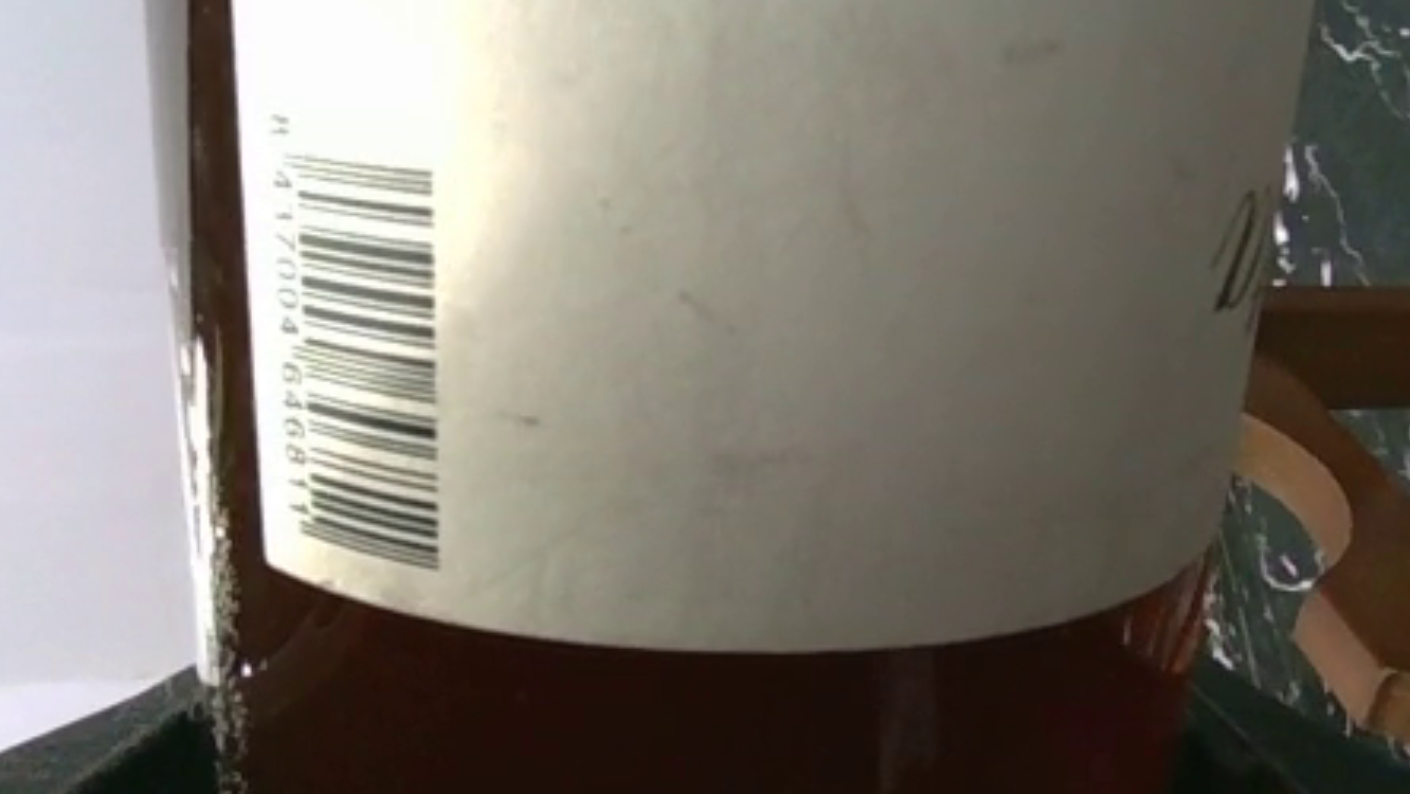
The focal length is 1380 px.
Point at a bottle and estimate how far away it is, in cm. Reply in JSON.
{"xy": [754, 4], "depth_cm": 6.2}
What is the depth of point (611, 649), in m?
0.07
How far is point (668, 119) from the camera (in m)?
0.06
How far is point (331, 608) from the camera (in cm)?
7.9
